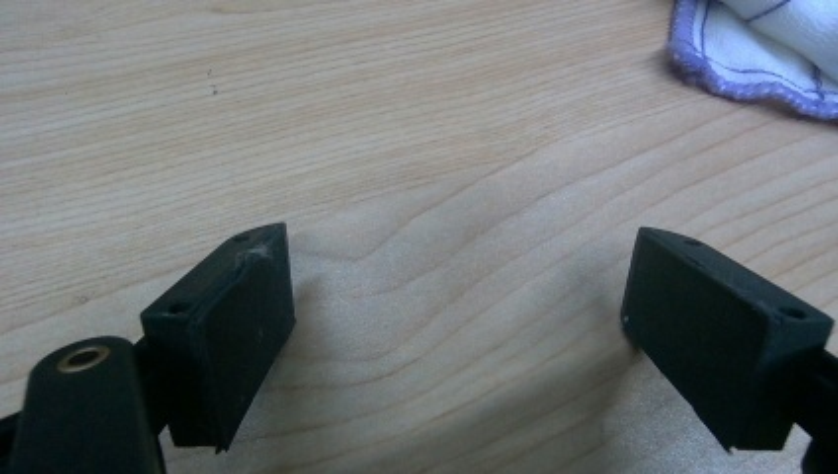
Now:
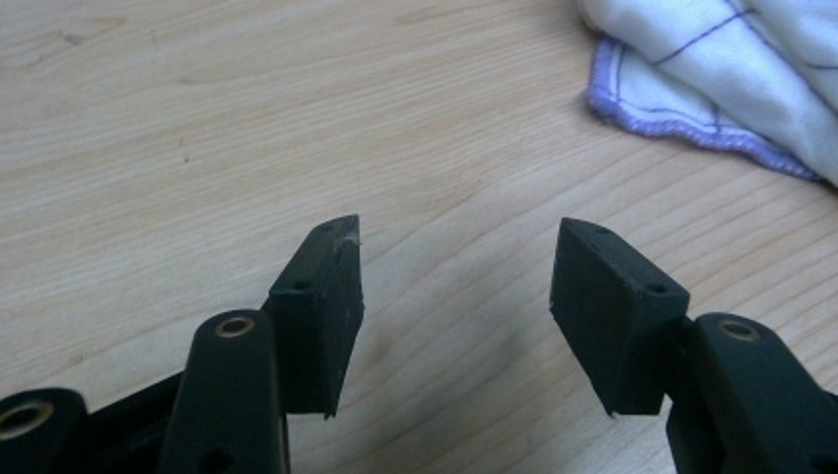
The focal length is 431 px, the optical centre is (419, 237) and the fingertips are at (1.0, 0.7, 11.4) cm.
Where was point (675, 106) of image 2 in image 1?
[771, 67]
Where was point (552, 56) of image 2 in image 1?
[626, 9]
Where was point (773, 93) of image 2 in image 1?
out of view
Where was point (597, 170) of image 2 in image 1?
[679, 133]
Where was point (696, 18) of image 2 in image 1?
out of view
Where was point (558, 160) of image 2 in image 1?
[633, 120]
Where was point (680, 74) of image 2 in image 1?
[779, 31]
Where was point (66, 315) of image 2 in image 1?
[72, 249]
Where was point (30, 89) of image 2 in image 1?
[47, 8]
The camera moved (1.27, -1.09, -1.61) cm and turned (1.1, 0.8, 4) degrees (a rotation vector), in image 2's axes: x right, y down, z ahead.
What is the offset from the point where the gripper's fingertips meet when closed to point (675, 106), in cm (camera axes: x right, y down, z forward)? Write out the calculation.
Match in image 1: (771, 67)
Lens distortion: small
Corrected for the turn = (771, 67) rotated by (-1.1, -0.8, -4) degrees = (746, 55)
Shift in x = 746 - 675 = 71 px
Pixels from centre = 746 - 419 = 327 px
Depth = (focal length * move right - pixels from centre * move ahead) / shift = (431 * 1.27 - 327 * (-1.61)) / 71 = (547.37 - (-526.47)) / 71 = 1073.84 / 71 = 15.1 cm
Right of the camera ≈ 9.1 cm
Down from the camera ≈ -4.7 cm
From the fingertips = (right, down, depth) - fingertips = (9.1, -4.7, 15.1) - (1.0, 0.7, 11.4) = (8.1, -5.4, 3.7) cm
Between the fingers? no
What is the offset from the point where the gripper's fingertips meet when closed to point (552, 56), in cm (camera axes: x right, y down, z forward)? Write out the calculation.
Match in image 1: (626, 9)
Lens distortion: small
Corrected for the turn = (626, 9) rotated by (-1.1, -0.8, -4) degrees = (601, 7)
Shift in x = 601 - 552 = 49 px
Pixels from centre = 601 - 419 = 182 px
Depth = (focal length * move right - pixels from centre * move ahead) / shift = (431 * 1.27 - 182 * (-1.61)) / 49 = (547.37 - (-293.02)) / 49 = 840.39 / 49 = 17.2 cm
Right of the camera = (x - centre x) * depth / focal length = (552 - 419) * 17.2 / 431 = 5.3 cm
Down from the camera = (y - centre y) * depth / focal length = (56 - 237) * 17.2 / 431 = -7.2 cm
From the fingertips = (right, down, depth) - fingertips = (5.3, -7.2, 17.2) - (1.0, 0.7, 11.4) = (4.3, -7.9, 5.8) cm
Between the fingers? no
